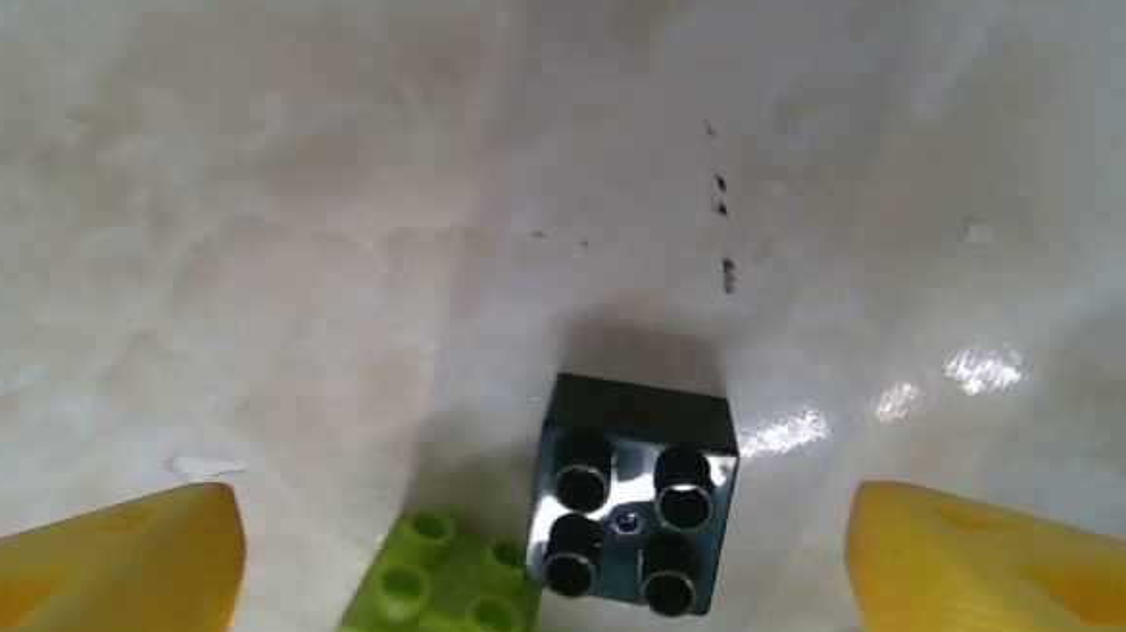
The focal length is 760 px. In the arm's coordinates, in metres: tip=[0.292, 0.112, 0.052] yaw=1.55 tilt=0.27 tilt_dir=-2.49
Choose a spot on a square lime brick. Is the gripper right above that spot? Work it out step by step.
Square lime brick: at (440, 615)
Going straight down, the gripper lands at: (577, 409)
Gap right in the image ≈ -0.022 m
Gap up in the image ≈ -0.037 m
Image right, in the arm's axes = (cos(yaw), sin(yaw)) = (cos(1.55), sin(1.55)) = (0.021, 1.000)
Image up, in the arm's axes = (-sin(yaw), cos(yaw)) = (-1.000, 0.021)
Move = gap right · image right + gap up · image up = -0.022 · (0.021, 1.000) + (-0.037) · (-1.000, 0.021) = (0.037, -0.023) m
Goal = tip + move = (0.292, 0.112) + (0.037, -0.023) = (0.329, 0.089) m
Length of the move = √(0.037² + (-0.023)²) = 0.044 m
Lined up (within 0.02 m)? 0.044 ≥ 0.02, so no
